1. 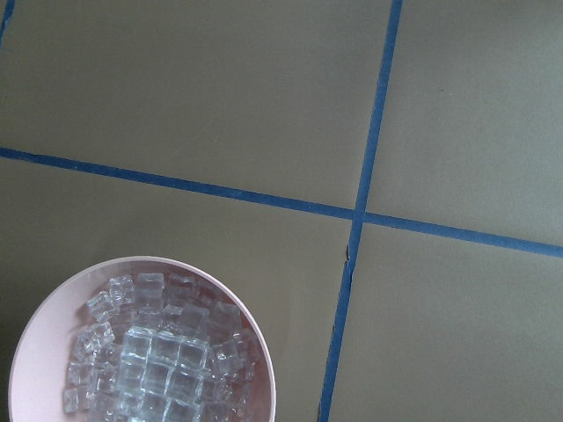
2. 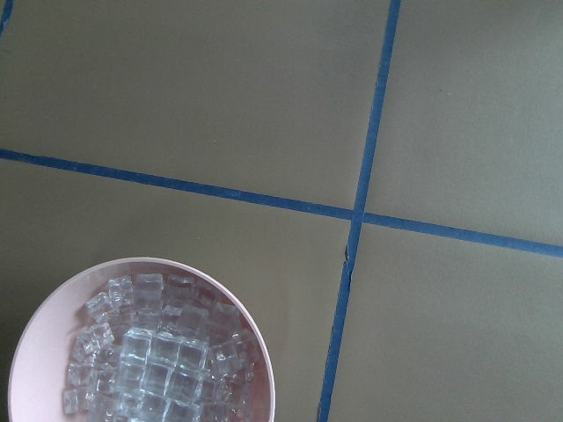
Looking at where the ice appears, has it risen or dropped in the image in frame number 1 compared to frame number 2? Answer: risen
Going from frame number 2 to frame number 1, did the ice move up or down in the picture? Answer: up
